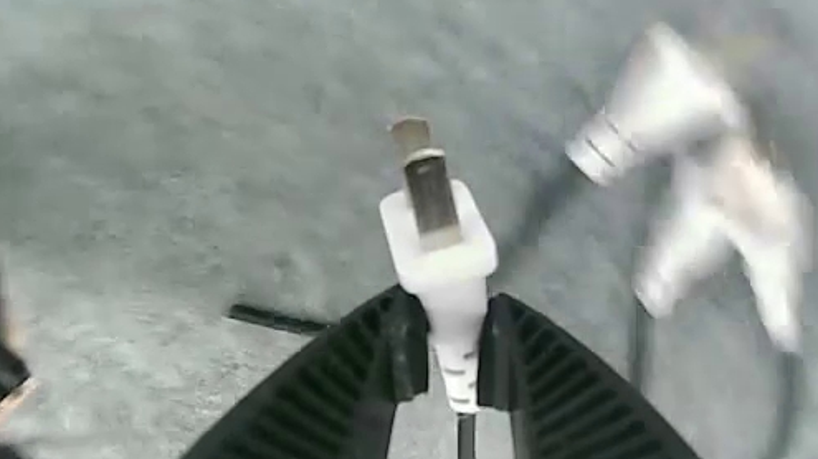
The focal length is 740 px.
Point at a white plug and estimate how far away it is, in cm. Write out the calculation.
Position in the image: (671, 98)
Endpoints: (611, 181), (709, 63)
Apparent size = sqrt((709 - 611)^2 + (181 - 63)^2) = 153 px
Actual size ≈ 3.8 cm
Distance = focal length * actual size / apparent size = 740 * 3.8 / 153 = 18.4 cm
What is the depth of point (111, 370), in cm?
23.6
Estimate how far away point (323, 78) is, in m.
0.187
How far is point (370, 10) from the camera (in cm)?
17.8
